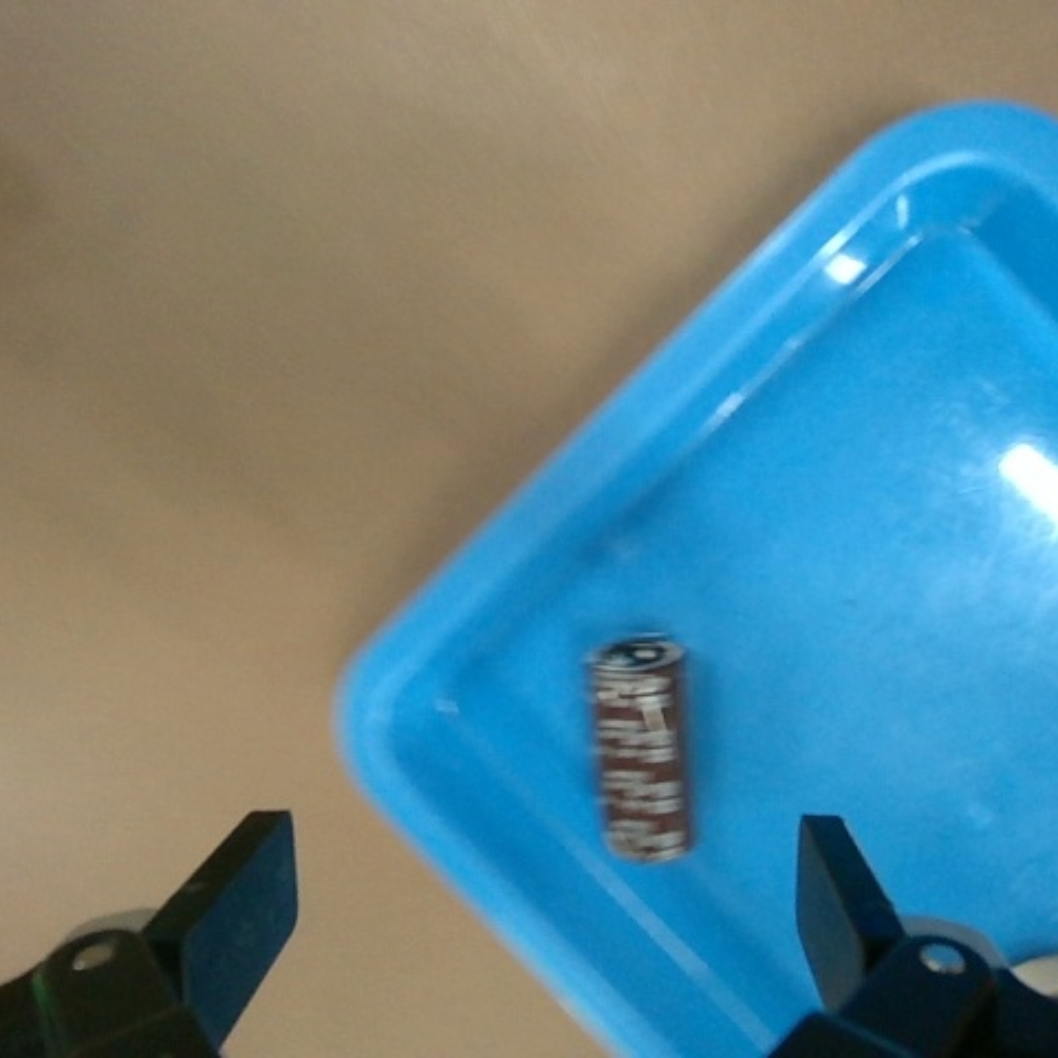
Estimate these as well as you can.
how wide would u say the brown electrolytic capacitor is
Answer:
2.7 cm
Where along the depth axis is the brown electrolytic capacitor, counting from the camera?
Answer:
24.4 cm
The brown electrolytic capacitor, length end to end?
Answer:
6.6 cm
